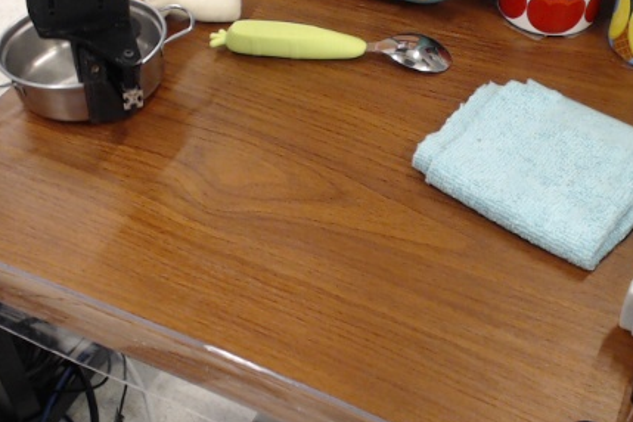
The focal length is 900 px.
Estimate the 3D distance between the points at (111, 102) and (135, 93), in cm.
4.9
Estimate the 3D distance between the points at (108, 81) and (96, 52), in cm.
1.7
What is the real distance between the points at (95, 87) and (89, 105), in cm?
4.0
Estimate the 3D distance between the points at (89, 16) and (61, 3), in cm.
1.6
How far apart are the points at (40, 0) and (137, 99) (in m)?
0.066
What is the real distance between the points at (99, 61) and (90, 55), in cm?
0.6
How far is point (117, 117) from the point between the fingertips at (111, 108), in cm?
1.2
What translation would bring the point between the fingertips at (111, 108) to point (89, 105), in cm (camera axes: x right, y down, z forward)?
-1.2, -0.2, -0.1
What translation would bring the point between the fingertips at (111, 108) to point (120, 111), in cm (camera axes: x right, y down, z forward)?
0.8, 0.3, -1.1
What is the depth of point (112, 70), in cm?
46.4
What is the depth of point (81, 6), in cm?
44.7
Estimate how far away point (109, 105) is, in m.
0.495
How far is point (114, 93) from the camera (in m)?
0.491
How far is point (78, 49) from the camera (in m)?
0.485
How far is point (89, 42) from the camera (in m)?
0.448
